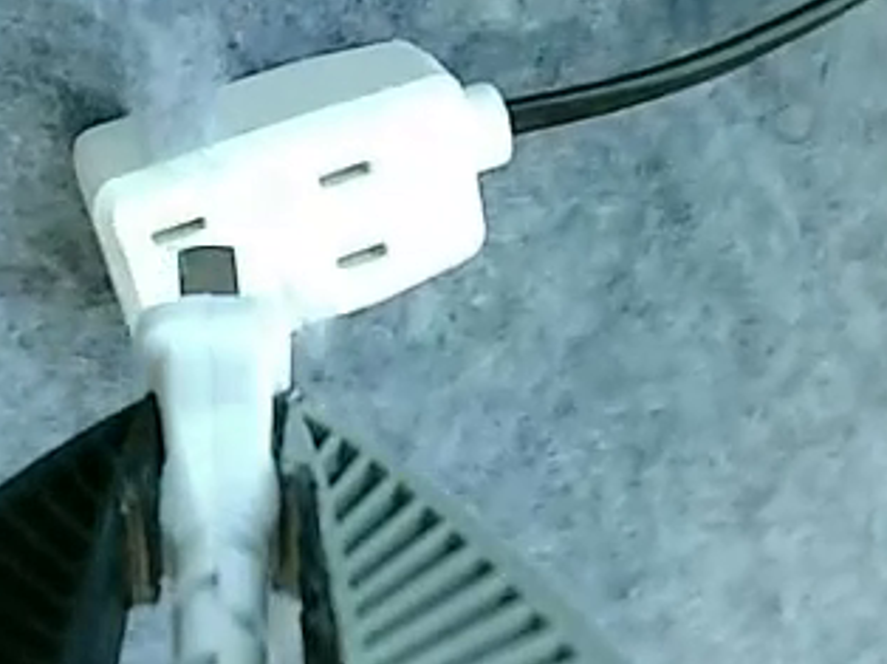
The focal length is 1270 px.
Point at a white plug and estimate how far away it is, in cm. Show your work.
Location: (334, 168)
Edge pixels: (106, 257), (510, 127)
Apparent span = √((510 − 106)² + (257 − 127)²) = 424 px
Actual span ≈ 5.7 cm
Distance from the camera = focal length × actual span / apparent span = 1270 × 5.7 / 424 = 17.1 cm
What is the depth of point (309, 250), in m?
0.16
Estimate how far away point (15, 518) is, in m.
0.11
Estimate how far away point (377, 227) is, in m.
0.17
